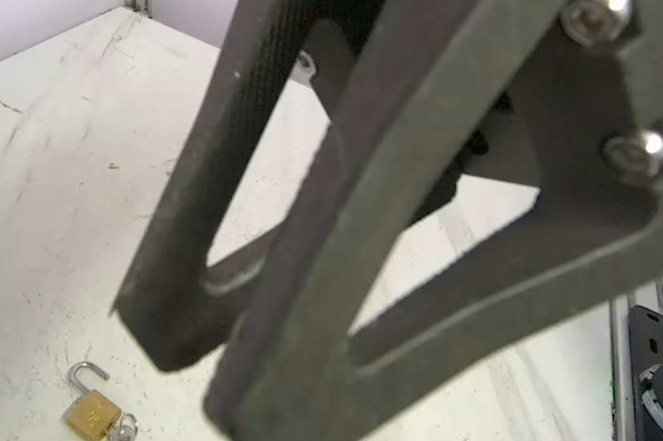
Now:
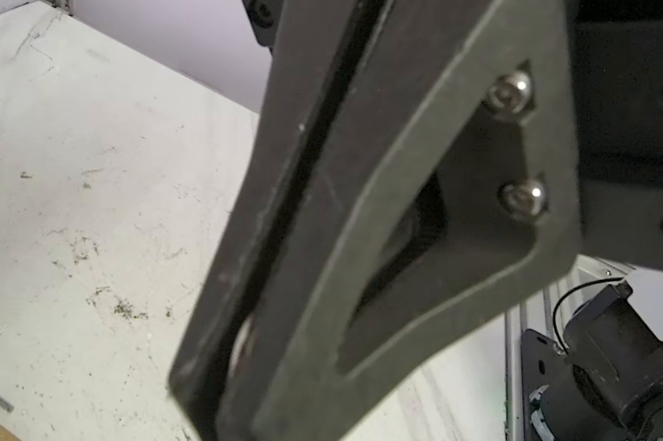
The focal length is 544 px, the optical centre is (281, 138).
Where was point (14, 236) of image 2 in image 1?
[106, 222]
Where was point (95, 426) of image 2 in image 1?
[184, 395]
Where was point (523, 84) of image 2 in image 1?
moved
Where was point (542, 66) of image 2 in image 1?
moved
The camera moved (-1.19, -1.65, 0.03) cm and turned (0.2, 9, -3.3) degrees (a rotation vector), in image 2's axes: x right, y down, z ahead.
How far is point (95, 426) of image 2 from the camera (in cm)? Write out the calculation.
Same point in image 1: (184, 395)
Lens distortion: small, but non-square pixels can throw off triangulation
Depth ≈ 36.6 cm
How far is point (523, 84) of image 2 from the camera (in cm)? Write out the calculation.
Same point in image 1: it moved, so can't triangulate
Depth ≈ 8.7 cm
